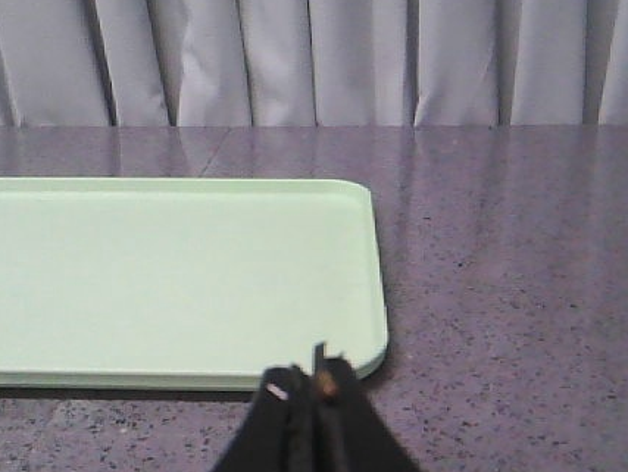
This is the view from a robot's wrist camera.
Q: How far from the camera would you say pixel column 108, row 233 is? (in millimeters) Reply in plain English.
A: I'd estimate 463 mm.
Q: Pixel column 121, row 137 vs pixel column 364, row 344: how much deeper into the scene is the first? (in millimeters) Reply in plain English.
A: It's 388 mm deeper.
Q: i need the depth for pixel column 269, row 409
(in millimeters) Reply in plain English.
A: The depth is 96 mm.
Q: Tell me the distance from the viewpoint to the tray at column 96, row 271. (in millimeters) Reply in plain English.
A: About 409 mm from the camera.
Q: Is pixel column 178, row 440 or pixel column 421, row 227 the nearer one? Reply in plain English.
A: Pixel column 178, row 440 is nearer the lens.
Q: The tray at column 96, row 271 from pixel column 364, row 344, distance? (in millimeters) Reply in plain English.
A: Close to 167 mm.
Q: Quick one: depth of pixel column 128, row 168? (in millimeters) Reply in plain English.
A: Roughly 620 mm.
